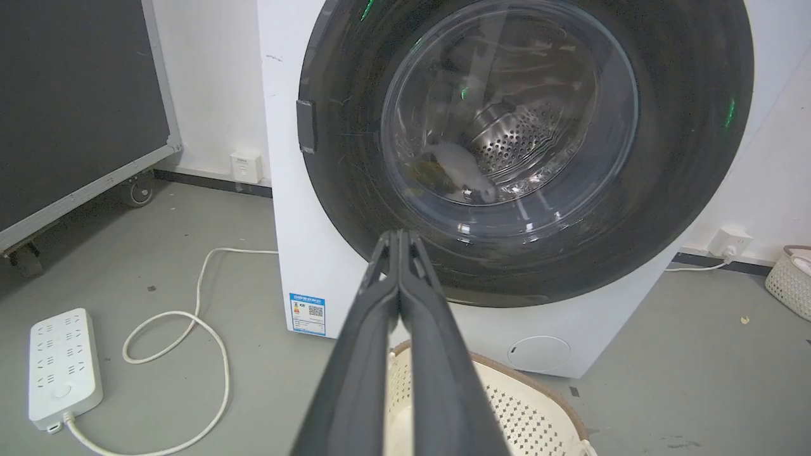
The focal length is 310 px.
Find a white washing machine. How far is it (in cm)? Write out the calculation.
Location: (519, 127)
Opposite edges: (273, 188), (716, 188)
Apparent size = 716 - 273 = 443 px
Physical size: about 55.7 cm
Distance from the camera = focal length * physical size / apparent size = 310 * 55.7 / 443 = 39.0 cm
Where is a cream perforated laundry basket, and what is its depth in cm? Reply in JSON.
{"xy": [539, 420], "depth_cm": 47.3}
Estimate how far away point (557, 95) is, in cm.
37.7
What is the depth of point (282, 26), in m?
0.347
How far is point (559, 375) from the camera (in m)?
0.653
